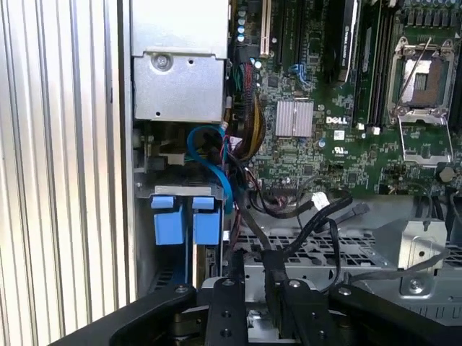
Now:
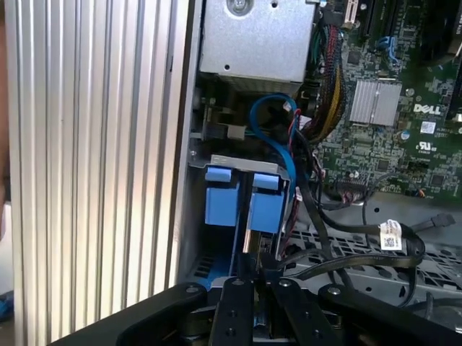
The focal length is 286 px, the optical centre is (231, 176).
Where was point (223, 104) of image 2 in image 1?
[161, 139]
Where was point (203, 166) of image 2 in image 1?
[149, 196]
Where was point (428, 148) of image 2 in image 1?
[341, 151]
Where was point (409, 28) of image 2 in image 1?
[314, 55]
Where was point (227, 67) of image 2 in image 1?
[158, 114]
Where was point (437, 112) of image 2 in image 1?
[344, 122]
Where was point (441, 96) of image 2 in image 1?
[345, 109]
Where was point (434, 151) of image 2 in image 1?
[346, 153]
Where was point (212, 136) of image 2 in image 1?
[154, 168]
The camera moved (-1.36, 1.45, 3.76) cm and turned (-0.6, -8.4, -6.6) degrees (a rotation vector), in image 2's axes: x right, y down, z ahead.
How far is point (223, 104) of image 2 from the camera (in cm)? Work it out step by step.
Same point in image 1: (161, 139)
Lens distortion: small
With the camera's turn undone = (161, 139) rotated by (0.6, 8.4, 6.6) degrees = (209, 132)
Disparity in y = 132 - 104 = 28 px
Pixels from centre = 132 - 176 = -44 px
Depth = (focal length * move down - pixels from centre * move ahead) / disparity = (286 * 1.45 - (-44) * 3.76) / 28 = (414.7 - (-165.44)) / 28 = 580.14 / 28 = 20.7 cm
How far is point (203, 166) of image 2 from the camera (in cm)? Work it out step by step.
Same point in image 1: (149, 196)
Lens distortion: small
With the camera's turn undone = (149, 196) rotated by (0.6, 8.4, 6.6) degrees = (191, 186)
Disparity in y = 186 - 166 = 20 px
Pixels from centre = 186 - 176 = 10 px
Depth = (focal length * move down - pixels from centre * move ahead) / disparity = (286 * 1.45 - 10 * 3.76) / 20 = (414.7 - 37.6) / 20 = 377.1 / 20 = 18.9 cm
